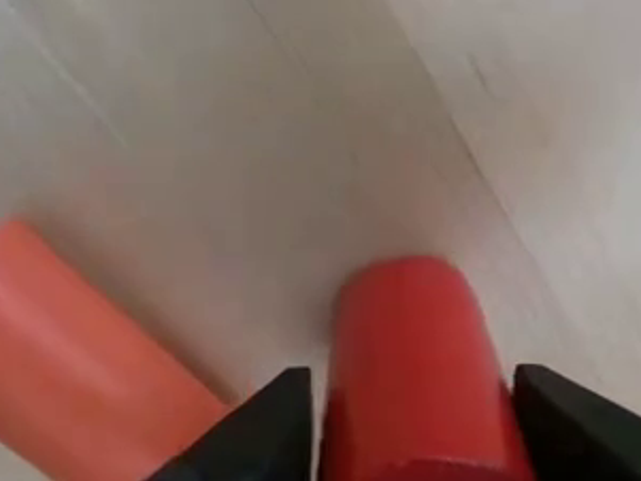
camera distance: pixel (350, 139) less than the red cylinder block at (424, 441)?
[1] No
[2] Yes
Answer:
1
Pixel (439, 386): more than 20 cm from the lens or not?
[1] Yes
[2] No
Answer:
2
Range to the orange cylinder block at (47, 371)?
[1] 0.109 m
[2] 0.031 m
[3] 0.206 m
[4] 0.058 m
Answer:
1
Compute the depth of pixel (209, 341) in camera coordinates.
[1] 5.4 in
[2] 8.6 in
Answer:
1
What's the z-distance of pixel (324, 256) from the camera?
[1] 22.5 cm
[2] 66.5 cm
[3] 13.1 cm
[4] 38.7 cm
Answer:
3
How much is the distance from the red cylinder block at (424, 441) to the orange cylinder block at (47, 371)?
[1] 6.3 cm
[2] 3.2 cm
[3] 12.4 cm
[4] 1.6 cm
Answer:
1
